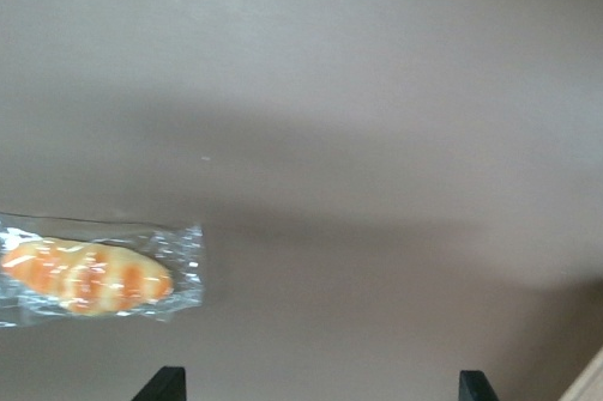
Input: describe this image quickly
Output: A wrist or gripper camera view of a plain greyish-brown surface, with a bread-like item in clear plastic at the left and two black gripper tips at the bottom edge.
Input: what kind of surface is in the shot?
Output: It's a plain, smooth greyish-brown surface with soft shadows across it.
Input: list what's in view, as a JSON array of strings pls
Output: ["bread-like item in clear plastic wrap", "two black gripper fingertips", "light-coloured edge in the bottom right corner"]
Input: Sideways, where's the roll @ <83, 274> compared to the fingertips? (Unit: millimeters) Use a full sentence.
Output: The lateral offset of the roll @ <83, 274> from the gripper fingertips is 221mm left.
